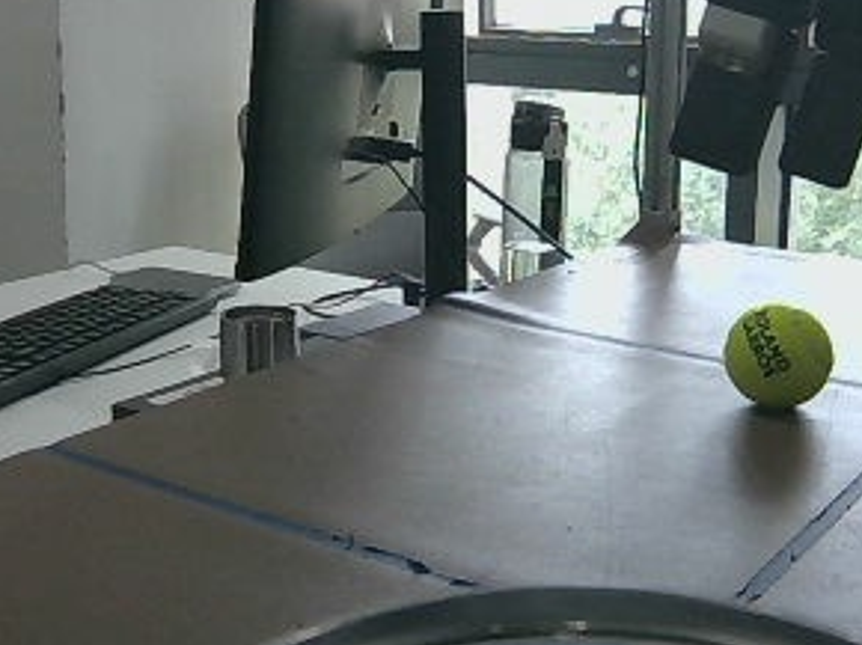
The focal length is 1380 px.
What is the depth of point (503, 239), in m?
1.44
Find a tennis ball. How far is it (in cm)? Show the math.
Position in the image: (777, 343)
Edge pixels: (740, 317), (816, 392)
Span in the image = sqrt((816 - 740)^2 + (392 - 317)^2) = 107 px
Real span ≈ 6.6 cm
Depth = focal length * real span / span in the image = 1380 * 6.6 / 107 = 85.1 cm
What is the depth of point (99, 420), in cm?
115.4
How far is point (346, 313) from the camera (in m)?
1.49
